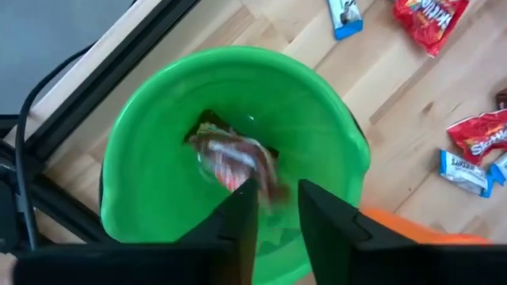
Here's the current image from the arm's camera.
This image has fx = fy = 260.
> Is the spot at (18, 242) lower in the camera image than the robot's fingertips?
Yes.
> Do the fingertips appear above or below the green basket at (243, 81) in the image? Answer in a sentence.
In the image, the fingertips are below the green basket at (243, 81).
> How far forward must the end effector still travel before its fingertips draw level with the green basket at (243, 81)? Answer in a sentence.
The approach depth from the fingertips to the green basket is about 10.5 cm.
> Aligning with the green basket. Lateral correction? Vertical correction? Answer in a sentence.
Depth aside, aligning with the green basket needs a move of 2.0 cm to the left and 3.4 cm up.
